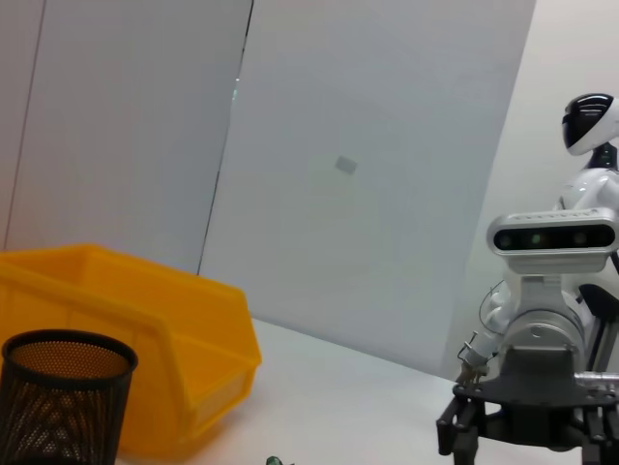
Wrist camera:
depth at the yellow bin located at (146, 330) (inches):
17.7
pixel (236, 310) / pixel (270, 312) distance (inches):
14.0
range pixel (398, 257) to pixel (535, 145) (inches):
74.6
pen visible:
NO
